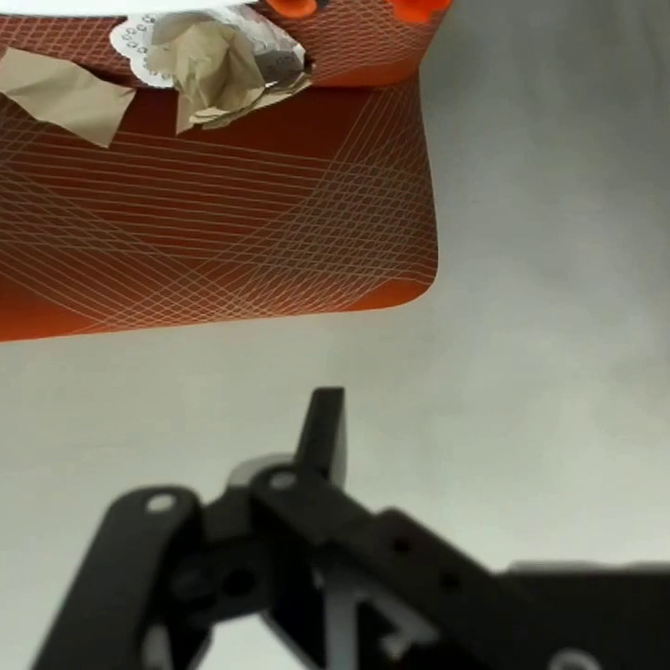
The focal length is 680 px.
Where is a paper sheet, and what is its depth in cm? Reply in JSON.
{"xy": [73, 100], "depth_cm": 97.6}
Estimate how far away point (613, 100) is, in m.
1.368
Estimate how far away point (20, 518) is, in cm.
110.1
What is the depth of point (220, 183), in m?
1.052
